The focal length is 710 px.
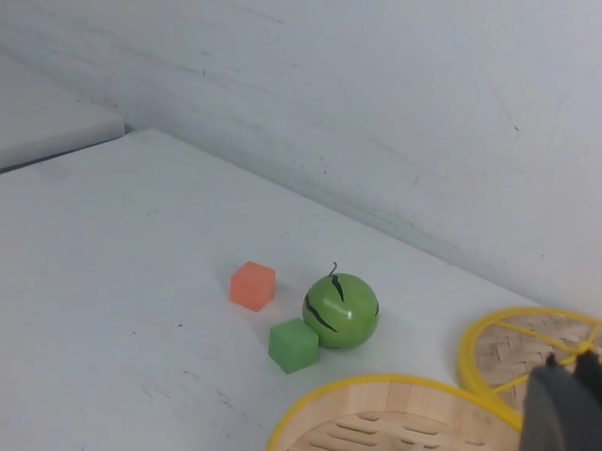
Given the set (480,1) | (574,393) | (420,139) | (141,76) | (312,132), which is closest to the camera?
(574,393)

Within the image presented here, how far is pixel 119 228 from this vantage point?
92.8 cm

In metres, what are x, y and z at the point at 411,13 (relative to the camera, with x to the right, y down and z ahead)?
(0.124, -0.239, 0.818)

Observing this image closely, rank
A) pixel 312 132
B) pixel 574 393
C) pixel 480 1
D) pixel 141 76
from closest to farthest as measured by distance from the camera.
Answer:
pixel 574 393 → pixel 480 1 → pixel 312 132 → pixel 141 76

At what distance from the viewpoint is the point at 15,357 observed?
0.693m

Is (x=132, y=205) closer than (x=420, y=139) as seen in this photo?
No

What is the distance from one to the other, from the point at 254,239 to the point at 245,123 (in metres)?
0.229

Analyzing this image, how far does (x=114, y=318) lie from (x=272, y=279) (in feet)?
0.567

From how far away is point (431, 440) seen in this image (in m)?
0.570

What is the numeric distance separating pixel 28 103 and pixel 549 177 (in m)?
0.908

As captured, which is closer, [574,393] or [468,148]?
[574,393]

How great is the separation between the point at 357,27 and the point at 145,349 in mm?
457

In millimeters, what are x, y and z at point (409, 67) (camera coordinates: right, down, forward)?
(126, -184, 844)

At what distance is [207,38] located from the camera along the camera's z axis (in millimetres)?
1059

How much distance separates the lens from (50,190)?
3.329ft

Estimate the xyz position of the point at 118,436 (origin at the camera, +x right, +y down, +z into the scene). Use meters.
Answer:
(-0.156, 0.181, 0.608)

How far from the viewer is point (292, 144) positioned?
101.7 centimetres

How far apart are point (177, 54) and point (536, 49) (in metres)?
0.580

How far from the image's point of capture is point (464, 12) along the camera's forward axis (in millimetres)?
776

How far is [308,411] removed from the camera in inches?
21.51

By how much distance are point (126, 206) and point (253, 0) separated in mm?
328

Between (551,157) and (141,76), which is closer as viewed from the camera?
(551,157)

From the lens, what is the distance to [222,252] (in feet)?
2.907
